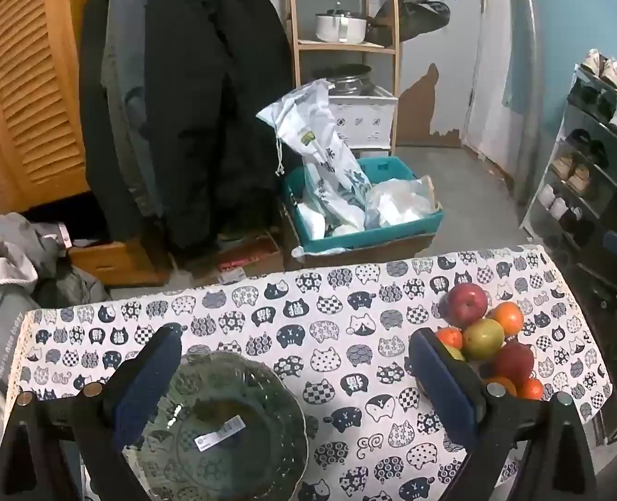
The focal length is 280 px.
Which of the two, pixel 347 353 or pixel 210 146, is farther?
pixel 210 146

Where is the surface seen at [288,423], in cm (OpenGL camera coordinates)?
(-2.3, -21.6, -30.6)

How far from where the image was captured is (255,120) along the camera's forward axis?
1.775 ft

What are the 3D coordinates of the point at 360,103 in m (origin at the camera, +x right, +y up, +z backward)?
(0.146, 0.403, -0.697)

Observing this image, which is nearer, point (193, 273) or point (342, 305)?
point (342, 305)

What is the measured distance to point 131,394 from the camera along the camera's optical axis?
0.215 ft

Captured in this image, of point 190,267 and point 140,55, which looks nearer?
point 140,55

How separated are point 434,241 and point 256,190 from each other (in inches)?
30.58

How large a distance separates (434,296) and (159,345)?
46.2 centimetres

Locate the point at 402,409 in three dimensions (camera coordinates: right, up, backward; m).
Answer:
(0.129, -0.212, -0.322)

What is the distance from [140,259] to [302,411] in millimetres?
726

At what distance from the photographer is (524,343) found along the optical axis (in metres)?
0.383

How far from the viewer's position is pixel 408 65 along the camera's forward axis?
4.341 ft

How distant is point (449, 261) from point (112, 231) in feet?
2.503

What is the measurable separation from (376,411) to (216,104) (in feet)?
1.900

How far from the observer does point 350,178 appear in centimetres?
64.9

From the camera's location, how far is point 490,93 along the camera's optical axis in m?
1.341

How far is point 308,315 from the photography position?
414 millimetres

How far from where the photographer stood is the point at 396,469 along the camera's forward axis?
262 mm

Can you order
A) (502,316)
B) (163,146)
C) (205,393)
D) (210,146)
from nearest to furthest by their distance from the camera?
(205,393)
(502,316)
(163,146)
(210,146)

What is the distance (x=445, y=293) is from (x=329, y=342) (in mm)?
233

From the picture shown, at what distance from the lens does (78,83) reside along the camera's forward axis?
38.4 centimetres

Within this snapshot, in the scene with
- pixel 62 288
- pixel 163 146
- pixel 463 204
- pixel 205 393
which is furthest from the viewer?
pixel 463 204
